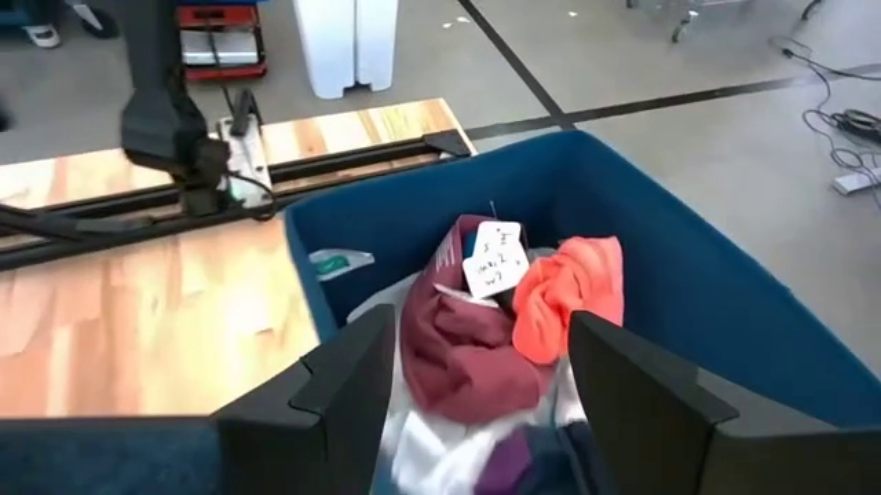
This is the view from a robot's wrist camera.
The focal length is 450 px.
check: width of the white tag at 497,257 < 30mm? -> No.
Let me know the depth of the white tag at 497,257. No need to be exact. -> Approx. 0.34m.
